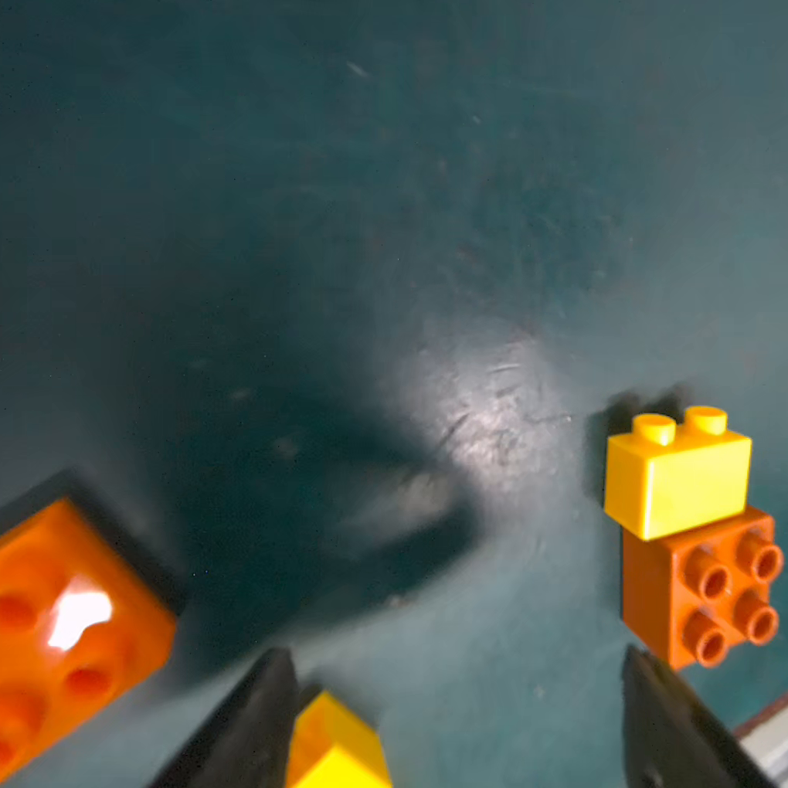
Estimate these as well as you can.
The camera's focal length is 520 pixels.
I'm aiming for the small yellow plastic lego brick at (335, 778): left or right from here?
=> Left.
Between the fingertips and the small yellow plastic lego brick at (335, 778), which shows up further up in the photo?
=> The fingertips.
